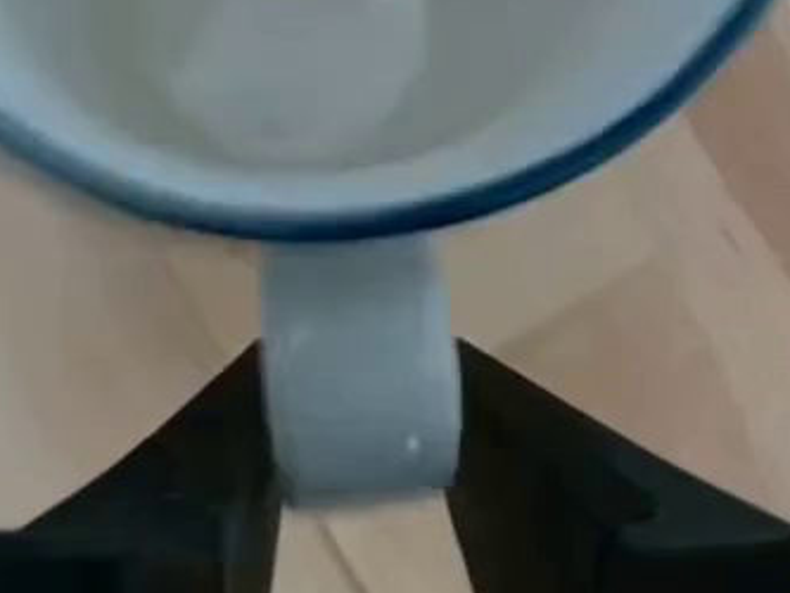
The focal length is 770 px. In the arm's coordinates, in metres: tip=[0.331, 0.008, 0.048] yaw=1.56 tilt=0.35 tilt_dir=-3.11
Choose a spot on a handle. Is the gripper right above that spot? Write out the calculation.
Handle: pixel (359, 352)
Spot straight below the gripper: (367, 364)
Gap right in the image: about -0.003 m
Gap up in the image: about 0.005 m
Image right, in the arm's axes = (cos(yaw), sin(yaw)) = (cos(1.56), sin(1.56)) = (0.011, 1.000)
Image up, in the arm's axes = (-sin(yaw), cos(yaw)) = (-1.000, 0.011)
Move = gap right * image right + gap up * image up = -0.003 * (0.011, 1.000) + 0.005 * (-1.000, 0.011) = (-0.005, -0.003) m
New position = tip + move = (0.331, 0.008) + (-0.005, -0.003) = (0.326, 0.005) m
Distance to move = sqrt((-0.005)^2 + (-0.003)^2) = 0.006 m
Lined up (within 0.02 m)? 0.006 < 0.02, so yes
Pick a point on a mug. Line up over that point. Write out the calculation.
Mug: pixel (311, 20)
Spot straight below the gripper: (367, 364)
Gap right in the image: about -0.008 m
Gap up in the image: about 0.063 m
Image right, in the arm's axes = (cos(yaw), sin(yaw)) = (cos(1.56), sin(1.56)) = (0.011, 1.000)
Image up, in the arm's axes = (-sin(yaw), cos(yaw)) = (-1.000, 0.011)
Move = gap right * image right + gap up * image up = -0.008 * (0.011, 1.000) + 0.063 * (-1.000, 0.011) = (-0.063, -0.007) m
New position = tip + move = (0.331, 0.008) + (-0.063, -0.007) = (0.268, 0.001) m
Distance to move = sqrt((-0.063)^2 + (-0.007)^2) = 0.063 m
Lined up before the move (within 0.02 m)? 0.063 >= 0.02, so no
